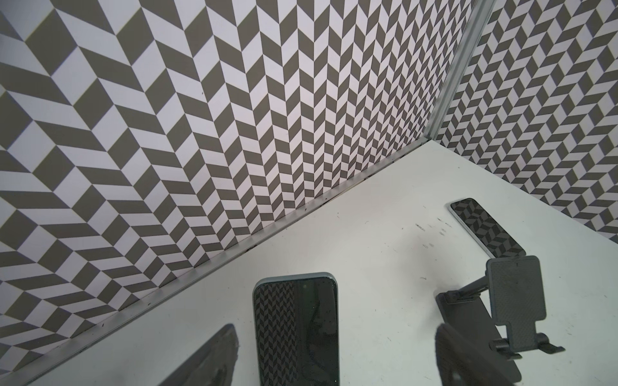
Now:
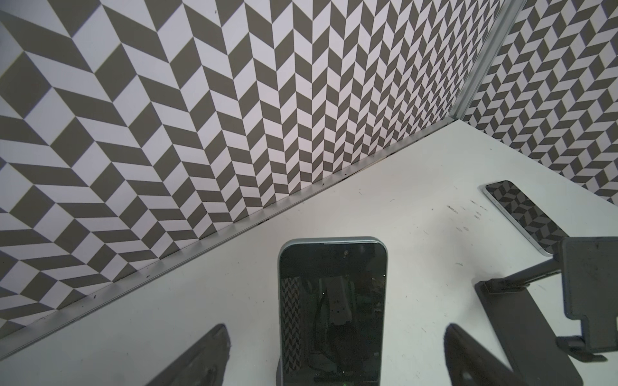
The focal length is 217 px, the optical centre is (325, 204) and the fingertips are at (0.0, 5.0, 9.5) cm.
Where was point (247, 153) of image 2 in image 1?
[233, 192]
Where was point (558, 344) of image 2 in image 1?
[490, 346]
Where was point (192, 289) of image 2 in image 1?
[188, 313]
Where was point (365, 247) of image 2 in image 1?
[322, 279]
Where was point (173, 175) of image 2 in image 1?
[170, 218]
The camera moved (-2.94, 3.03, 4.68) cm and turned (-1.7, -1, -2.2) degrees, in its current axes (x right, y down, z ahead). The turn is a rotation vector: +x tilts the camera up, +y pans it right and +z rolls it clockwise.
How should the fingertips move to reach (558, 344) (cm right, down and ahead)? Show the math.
Same point in image 1: (490, 346)
Lens distortion: small
With the camera's turn undone = (490, 346) rotated by (1.7, 1, 2.2) degrees = (487, 345)
Shift in x = 487 - 558 = -71 px
Pixels from centre = 487 - 325 = 162 px
Depth = (focal length * move right - pixels from centre * move ahead) / shift = (217 * (-2.94) - 162 * 4.68) / (-71) = (-637.98 - 758.16) / (-71) = -1396.14 / (-71) = 19.7 cm
Right of the camera: about 21.3 cm
Down from the camera: about 12.0 cm
From the fingertips = (right, down, depth) - fingertips = (21.3, 12.0, 19.7) - (0.0, 5.0, 9.5) = (21.3, 7.0, 10.2) cm
Between the fingers? no
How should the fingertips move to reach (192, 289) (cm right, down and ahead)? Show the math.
Same point in image 1: (188, 313)
Lens distortion: small, but non-square pixels can throw off triangulation
Depth by eye: about 26.0 cm
Right of the camera: about -16.1 cm
Down from the camera: about 9.6 cm
From the fingertips = (right, down, depth) - fingertips = (-16.1, 9.6, 26.0) - (0.0, 5.0, 9.5) = (-16.1, 4.6, 16.5) cm
Between the fingers? no
